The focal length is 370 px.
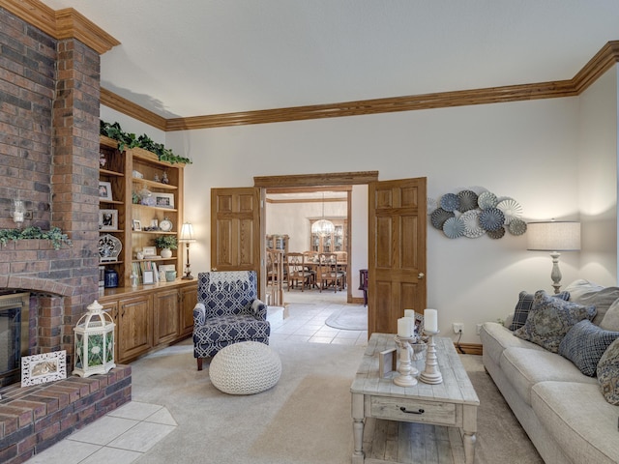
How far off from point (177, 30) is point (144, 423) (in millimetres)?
3071

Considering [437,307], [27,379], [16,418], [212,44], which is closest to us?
[16,418]

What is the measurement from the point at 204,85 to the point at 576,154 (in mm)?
4187

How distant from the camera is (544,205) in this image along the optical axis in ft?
13.4

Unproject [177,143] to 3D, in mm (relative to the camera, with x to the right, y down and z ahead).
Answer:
(-1908, -1279, 5301)

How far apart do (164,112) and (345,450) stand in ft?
15.0

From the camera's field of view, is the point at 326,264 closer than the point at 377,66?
No

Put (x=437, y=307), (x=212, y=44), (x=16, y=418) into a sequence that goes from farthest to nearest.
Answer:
1. (x=437, y=307)
2. (x=212, y=44)
3. (x=16, y=418)

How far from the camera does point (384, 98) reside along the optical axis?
14.7ft

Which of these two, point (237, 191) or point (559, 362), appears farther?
point (237, 191)

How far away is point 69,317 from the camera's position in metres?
2.92

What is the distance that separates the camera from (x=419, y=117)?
4.45 m

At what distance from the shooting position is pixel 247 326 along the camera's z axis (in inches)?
145

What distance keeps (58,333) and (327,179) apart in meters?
3.24

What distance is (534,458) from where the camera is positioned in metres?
2.19

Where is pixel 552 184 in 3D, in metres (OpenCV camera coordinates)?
(2.70, -0.53, 4.07)

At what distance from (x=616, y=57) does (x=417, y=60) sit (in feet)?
5.68

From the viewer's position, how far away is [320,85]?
4.11 meters

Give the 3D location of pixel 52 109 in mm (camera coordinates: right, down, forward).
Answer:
(-2077, -990, 2967)

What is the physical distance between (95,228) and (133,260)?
129 centimetres

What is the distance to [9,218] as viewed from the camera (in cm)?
264

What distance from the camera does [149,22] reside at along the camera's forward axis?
9.65 ft
